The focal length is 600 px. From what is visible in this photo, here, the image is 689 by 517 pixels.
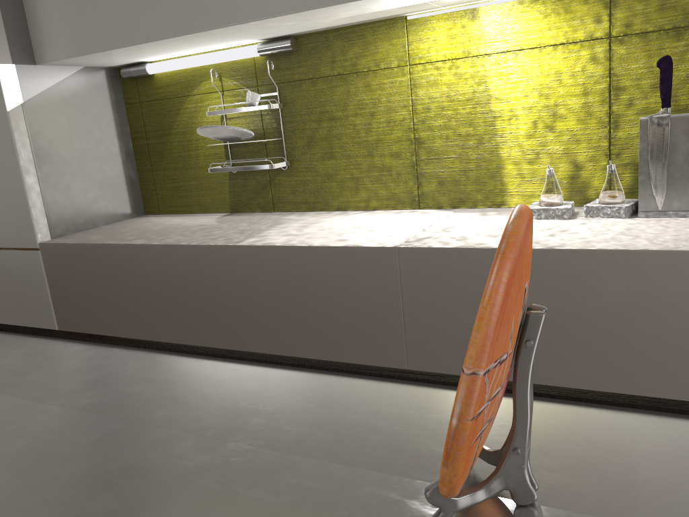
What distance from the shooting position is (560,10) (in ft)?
4.85

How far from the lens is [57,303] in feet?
6.36

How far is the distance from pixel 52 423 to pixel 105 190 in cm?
172

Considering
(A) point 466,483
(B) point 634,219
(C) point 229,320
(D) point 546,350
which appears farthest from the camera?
(C) point 229,320

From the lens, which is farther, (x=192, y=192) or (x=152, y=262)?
(x=192, y=192)

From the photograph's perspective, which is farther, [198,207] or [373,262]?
[198,207]

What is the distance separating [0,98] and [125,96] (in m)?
0.47

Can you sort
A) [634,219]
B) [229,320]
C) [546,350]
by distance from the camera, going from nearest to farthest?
[546,350] → [634,219] → [229,320]

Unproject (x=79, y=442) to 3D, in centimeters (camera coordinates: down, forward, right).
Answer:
(16, 52, -23)

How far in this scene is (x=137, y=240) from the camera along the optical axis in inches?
69.1

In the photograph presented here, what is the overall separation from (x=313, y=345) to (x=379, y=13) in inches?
34.7

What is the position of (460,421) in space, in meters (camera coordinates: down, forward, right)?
(0.08, 0.29, 0.06)

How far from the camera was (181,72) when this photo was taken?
2050 mm

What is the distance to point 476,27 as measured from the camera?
1.58 meters

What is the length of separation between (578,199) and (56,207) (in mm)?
1612

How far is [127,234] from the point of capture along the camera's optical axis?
1.88 meters

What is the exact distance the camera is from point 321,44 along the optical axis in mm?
1790

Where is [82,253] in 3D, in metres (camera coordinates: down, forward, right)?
(-0.02, 1.82, -0.80)

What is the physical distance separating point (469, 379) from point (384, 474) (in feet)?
0.58

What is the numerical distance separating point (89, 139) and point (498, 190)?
1391 mm

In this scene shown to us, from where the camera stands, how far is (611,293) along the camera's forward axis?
1152 mm

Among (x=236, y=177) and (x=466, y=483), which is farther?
(x=236, y=177)

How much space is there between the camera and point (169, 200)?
2.22m
